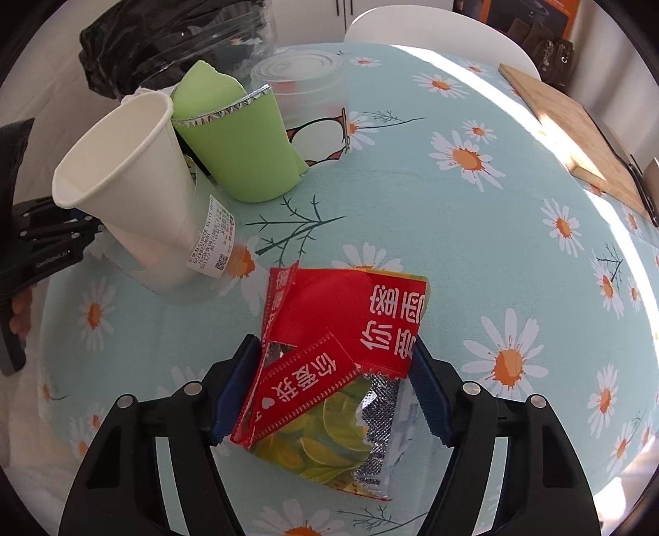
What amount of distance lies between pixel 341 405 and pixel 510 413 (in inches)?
2.70

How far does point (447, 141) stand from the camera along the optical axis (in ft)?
0.57

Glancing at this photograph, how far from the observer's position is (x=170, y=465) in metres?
0.10

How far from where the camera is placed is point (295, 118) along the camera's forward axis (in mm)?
125

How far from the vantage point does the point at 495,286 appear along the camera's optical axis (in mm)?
129

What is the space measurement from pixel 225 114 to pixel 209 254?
0.223 ft

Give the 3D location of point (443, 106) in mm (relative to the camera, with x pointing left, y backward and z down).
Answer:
(-114, -193, -167)

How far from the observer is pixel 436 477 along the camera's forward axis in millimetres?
94

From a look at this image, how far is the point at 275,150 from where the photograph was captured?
11.8 centimetres

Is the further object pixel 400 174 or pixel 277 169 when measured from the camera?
pixel 400 174

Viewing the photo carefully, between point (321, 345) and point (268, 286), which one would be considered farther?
point (268, 286)

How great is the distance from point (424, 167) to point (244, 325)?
0.16 m

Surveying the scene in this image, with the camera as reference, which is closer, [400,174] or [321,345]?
[321,345]

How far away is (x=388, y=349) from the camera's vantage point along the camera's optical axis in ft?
0.34

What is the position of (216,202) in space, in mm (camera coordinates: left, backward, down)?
(58, -118, -37)

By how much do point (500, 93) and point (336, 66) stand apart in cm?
26.7

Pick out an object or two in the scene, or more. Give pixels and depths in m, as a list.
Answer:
- torn snack wrapper (334, 371): 0.100 m

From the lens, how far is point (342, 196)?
0.16 metres
